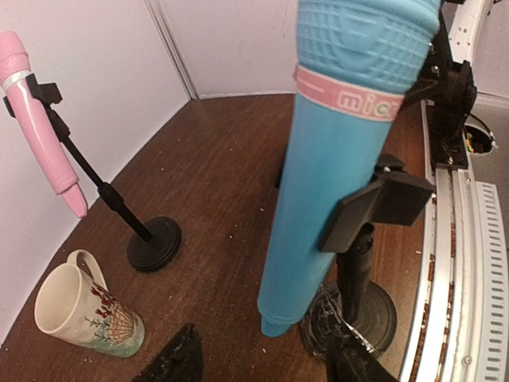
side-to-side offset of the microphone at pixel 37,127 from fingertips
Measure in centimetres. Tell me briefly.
23.2 cm left, roughly.

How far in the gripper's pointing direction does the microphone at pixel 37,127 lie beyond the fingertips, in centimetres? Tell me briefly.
14.8 cm along the approach axis.

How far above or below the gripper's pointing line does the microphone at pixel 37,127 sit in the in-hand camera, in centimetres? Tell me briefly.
7.0 cm up in the tool frame.

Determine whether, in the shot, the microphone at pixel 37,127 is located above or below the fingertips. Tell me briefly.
The microphone at pixel 37,127 appears above the fingertips in the shot.

